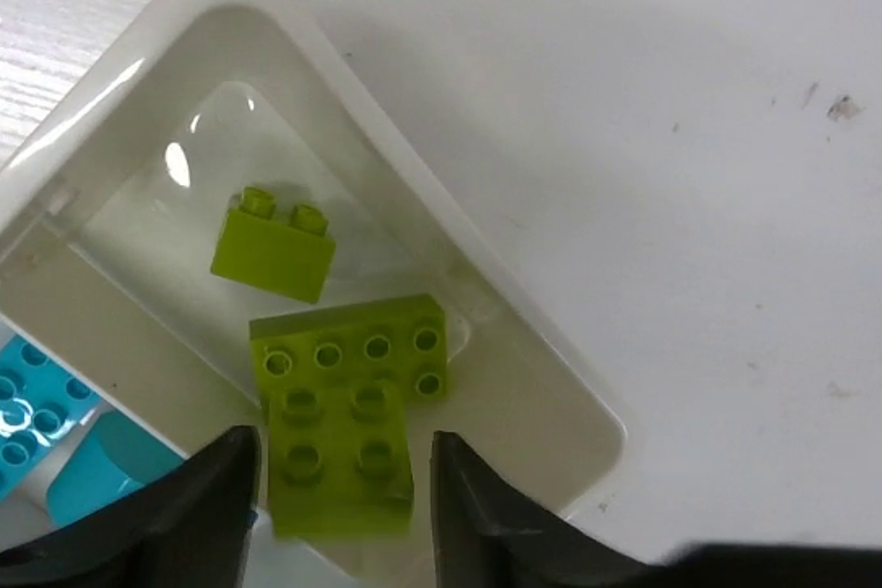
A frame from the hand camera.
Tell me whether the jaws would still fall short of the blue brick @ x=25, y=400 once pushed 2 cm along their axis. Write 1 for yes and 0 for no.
1

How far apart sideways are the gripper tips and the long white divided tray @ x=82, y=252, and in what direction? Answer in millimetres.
left: 85 mm

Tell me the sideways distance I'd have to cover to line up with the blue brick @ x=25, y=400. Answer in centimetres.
left: 9.9 cm

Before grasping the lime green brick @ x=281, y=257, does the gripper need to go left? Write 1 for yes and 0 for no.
1

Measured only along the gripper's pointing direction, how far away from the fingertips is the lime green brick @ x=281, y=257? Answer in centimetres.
5.9 cm

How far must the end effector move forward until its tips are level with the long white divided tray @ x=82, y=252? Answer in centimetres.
7.7 cm

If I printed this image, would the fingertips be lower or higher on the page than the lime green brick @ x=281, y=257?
lower

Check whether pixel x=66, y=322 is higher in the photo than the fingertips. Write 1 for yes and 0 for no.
1

